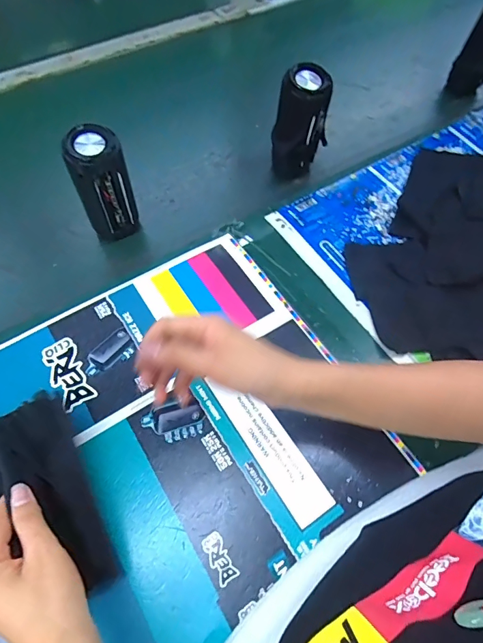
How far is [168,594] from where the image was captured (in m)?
0.35

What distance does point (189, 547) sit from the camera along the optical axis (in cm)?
37.2

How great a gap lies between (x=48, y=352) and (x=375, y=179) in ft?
1.67

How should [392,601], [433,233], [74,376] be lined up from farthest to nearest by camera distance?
[433,233] → [74,376] → [392,601]

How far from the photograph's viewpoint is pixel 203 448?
0.41 m

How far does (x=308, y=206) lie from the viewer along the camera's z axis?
57.2cm

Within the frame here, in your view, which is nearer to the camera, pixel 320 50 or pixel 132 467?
pixel 132 467

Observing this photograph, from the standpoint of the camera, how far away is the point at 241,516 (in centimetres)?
38.5

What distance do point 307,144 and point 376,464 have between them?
419 millimetres

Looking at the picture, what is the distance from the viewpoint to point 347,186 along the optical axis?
0.59 metres

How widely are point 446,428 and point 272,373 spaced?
16.6 cm

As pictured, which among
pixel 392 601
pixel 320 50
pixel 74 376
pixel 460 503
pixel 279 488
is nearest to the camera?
pixel 392 601

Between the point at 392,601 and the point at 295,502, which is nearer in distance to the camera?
the point at 392,601

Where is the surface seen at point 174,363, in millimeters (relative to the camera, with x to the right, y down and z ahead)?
(-56, 35, 337)

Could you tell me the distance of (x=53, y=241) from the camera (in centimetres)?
54.6

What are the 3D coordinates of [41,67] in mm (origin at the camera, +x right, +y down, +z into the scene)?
(-360, -456, 719)

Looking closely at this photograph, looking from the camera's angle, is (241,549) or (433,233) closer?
(241,549)

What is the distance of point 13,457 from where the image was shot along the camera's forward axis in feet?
1.13

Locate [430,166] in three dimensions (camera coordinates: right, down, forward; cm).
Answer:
(28.2, -23.1, 59.7)

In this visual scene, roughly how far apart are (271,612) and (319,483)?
0.12 m

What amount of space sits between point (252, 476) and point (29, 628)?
0.21 metres

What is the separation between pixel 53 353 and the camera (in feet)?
1.50

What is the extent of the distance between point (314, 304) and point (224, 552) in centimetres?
28.7
